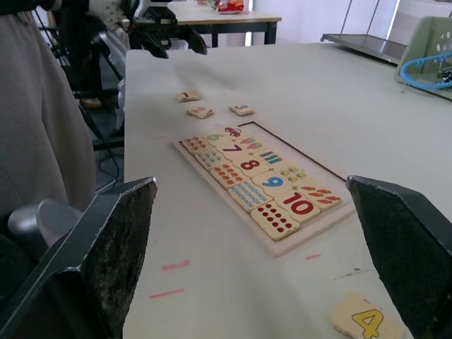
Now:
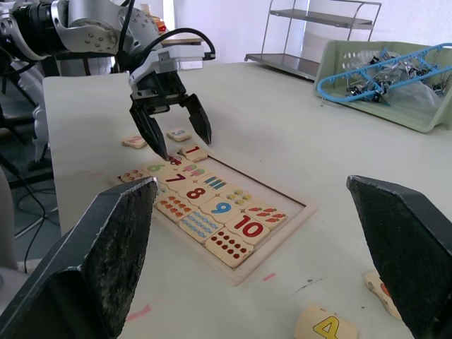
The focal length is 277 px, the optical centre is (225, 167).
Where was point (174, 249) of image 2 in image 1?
[221, 214]
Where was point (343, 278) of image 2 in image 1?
hidden
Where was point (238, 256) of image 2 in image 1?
[282, 230]
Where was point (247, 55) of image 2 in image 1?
[324, 35]
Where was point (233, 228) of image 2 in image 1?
[282, 203]
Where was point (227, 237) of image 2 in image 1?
[274, 210]
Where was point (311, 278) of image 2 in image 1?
[358, 267]
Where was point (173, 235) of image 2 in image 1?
[221, 201]
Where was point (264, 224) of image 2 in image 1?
[315, 204]
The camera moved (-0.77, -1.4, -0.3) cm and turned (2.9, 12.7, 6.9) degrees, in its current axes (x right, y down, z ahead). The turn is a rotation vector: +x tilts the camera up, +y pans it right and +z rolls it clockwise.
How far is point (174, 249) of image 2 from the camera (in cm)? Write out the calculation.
In image 1: (221, 214)
Lens distortion: small
Without the rotation = (221, 214) rotated by (-2.9, -12.7, -6.9) degrees = (165, 234)
Parallax in y = 234 - 249 = -15 px
Pixels from centre = 234 - 167 = 67 px
Depth = (focal length · move down - pixels from centre · move ahead) / parallax = (277 · (-1.4) - 67 · (-0.3)) / (-15) = (-387.8 - (-20.1)) / (-15) = -367.7 / (-15) = 24.5 cm
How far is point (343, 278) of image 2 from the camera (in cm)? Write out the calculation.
In image 1: hidden, so can't triangulate
Depth ≈ 21.4 cm
